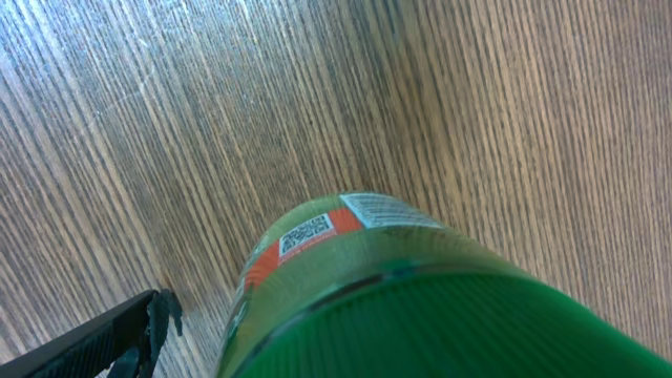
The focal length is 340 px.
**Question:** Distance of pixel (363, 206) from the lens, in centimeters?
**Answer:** About 9 centimeters

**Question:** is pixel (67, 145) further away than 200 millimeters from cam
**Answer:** No

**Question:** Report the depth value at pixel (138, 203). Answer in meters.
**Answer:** About 0.10 meters

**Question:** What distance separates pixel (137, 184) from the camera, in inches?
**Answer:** About 4 inches

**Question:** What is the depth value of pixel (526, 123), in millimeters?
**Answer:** About 112 millimeters

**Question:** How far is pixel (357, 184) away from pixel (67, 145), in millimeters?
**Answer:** About 80 millimeters

